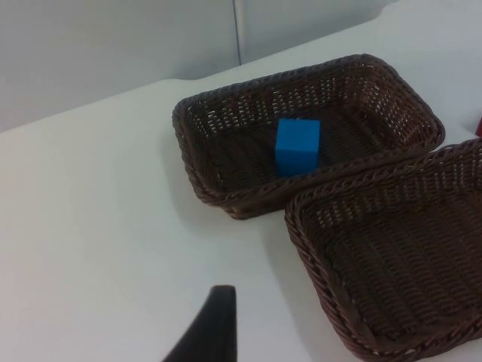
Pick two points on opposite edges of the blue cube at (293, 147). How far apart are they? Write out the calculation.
Actual span ≈ 4.8 cm
Edges: (275, 147), (318, 148)
Apparent span = sqrt((318 - 275)^2 + (148 - 147)^2) = 43 px
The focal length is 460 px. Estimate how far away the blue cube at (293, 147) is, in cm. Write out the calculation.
Depth = focal length * actual span / apparent span = 460 * 4.8 / 43 = 51.3 cm
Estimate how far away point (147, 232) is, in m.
0.546
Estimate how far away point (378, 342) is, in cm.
41.1
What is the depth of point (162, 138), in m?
0.655
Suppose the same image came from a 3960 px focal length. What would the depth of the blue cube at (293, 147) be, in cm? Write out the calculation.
Depth = focal length * actual span / apparent span = 3960 * 4.8 / 43 = 442.0 cm
